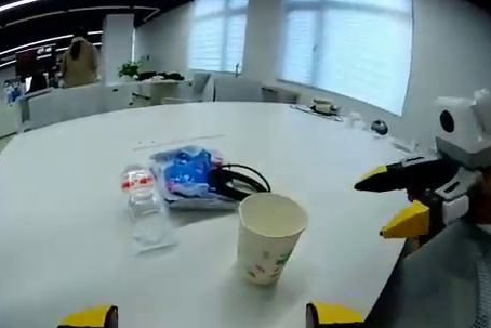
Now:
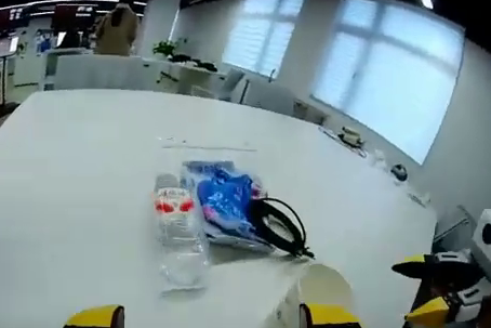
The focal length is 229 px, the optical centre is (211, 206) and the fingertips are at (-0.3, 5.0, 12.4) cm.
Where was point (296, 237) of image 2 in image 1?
[261, 191]
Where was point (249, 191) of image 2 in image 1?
[209, 163]
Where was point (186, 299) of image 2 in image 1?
[158, 254]
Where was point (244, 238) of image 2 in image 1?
[205, 198]
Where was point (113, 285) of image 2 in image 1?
[95, 261]
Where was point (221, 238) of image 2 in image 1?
[182, 201]
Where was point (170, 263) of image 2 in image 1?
[140, 230]
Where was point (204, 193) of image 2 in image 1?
[170, 175]
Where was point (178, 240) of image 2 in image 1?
[146, 213]
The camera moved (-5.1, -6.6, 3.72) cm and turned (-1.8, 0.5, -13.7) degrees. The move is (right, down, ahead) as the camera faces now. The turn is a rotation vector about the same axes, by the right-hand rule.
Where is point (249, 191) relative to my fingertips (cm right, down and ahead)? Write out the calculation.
Same point in image 1: (209, 163)
Lens distortion: small
Without the rotation = (209, 163) rotated by (1.8, -0.5, 13.7) degrees = (218, 156)
Shift in y = 156 − 191 = -35 px
Pixels from centre = 156 − 206 = -50 px
Depth = (focal length × move down − pixels from centre × move ahead) / shift = (229 × (-6.6) − (-50) × 3.72) / (-35) = (-1511.4 − (-186)) / (-35) = -1325.4 / (-35) = 37.9 cm
Right of the camera = (x − centre x) × depth / focal length = (249 − 211) × 37.9 / 229 = 6.3 cm
Down from the camera = (y − centre y) × depth / focal length = (191 − 206) × 37.9 / 229 = -2.5 cm
From the fingertips = (right, down, depth) − fingertips = (6.3, -2.5, 37.9) − (-0.3, 5.0, 12.4) = (6.6, -7.5, 25.5) cm
Between the fingers? no
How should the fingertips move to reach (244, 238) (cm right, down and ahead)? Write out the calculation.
Same point in image 1: (205, 198)
Lens distortion: small
Without the rotation = (205, 198) rotated by (1.8, -0.5, 13.7) degrees = (206, 189)
Shift in y = 189 − 238 = -49 px
Pixels from centre = 189 − 206 = -17 px
Depth = (focal length × move down − pixels from centre × move ahead) / shift = (229 × (-6.6) − (-17) × 3.72) / (-49) = (-1511.4 − (-63.24)) / (-49) = -1448.16 / (-49) = 29.6 cm
Right of the camera = (x − centre x) × depth / focal length = (244 − 211) × 29.6 / 229 = 4.3 cm
Down from the camera = (y − centre y) × depth / focal length = (238 − 206) × 29.6 / 229 = 4.1 cm
From the fingertips = (right, down, depth) − fingertips = (4.3, 4.1, 29.6) − (-0.3, 5.0, 12.4) = (4.6, -0.9, 17.2) cm
Between the fingers? no
